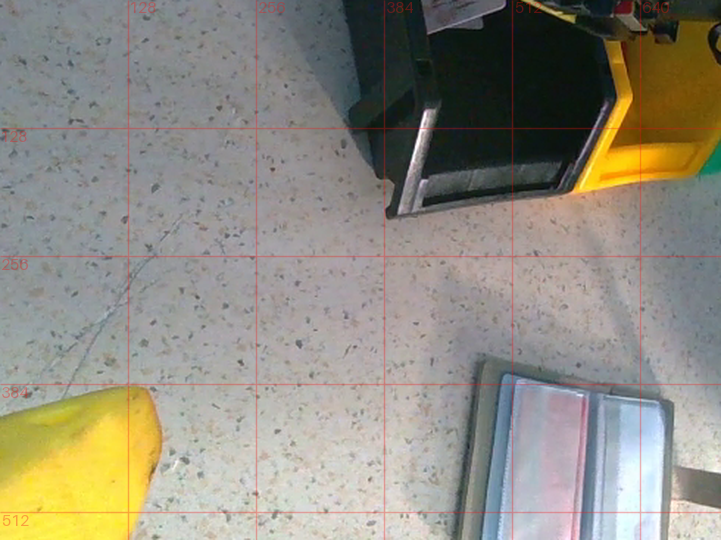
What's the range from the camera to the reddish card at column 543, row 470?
31.4 cm.

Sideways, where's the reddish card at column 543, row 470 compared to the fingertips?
5.7 cm to the right.

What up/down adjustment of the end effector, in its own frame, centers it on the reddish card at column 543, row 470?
19.6 cm down.

